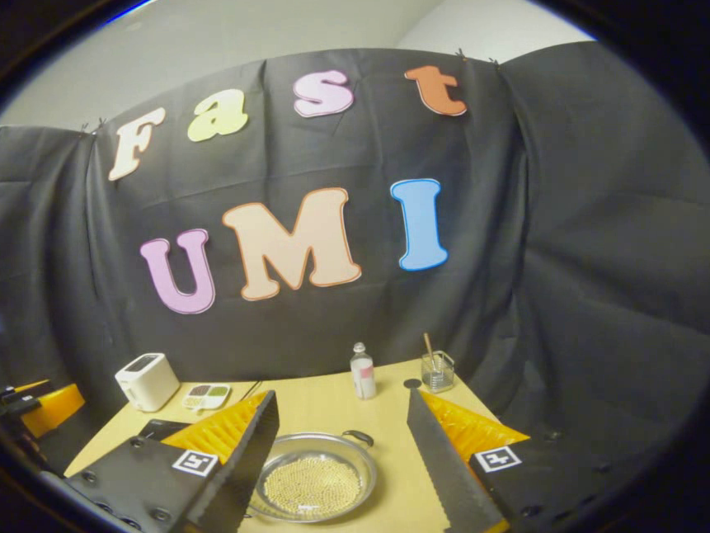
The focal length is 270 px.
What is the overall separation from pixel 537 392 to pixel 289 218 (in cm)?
115.5

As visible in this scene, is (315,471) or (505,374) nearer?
(315,471)

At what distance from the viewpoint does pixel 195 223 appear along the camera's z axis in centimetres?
72.0

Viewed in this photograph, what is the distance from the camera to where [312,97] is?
0.715m

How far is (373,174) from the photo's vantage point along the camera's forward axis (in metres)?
0.771

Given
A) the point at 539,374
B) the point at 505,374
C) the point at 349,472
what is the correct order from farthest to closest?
1. the point at 505,374
2. the point at 539,374
3. the point at 349,472

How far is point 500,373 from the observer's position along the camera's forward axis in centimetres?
86.7

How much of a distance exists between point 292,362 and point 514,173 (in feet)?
3.547

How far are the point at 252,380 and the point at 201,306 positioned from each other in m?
0.344

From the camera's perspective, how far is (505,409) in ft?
2.865

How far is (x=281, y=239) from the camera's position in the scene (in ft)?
2.494

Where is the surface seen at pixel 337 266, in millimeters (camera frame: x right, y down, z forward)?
(-51, -2, 791)

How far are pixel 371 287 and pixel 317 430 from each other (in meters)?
0.500

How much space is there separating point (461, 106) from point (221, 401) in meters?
1.425

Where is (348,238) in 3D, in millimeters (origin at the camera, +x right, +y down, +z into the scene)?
(-19, -94, 788)

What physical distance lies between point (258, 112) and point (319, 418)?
1083 mm

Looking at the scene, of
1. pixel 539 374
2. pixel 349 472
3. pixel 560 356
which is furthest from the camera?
pixel 539 374

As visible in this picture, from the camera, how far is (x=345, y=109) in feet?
2.411

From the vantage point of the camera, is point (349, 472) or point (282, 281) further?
point (282, 281)

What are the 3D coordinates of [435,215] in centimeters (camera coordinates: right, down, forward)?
(25.8, -18.5, 80.6)

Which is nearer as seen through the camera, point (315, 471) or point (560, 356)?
point (315, 471)

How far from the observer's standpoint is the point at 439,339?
33.33 inches

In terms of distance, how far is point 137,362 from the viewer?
0.638 metres
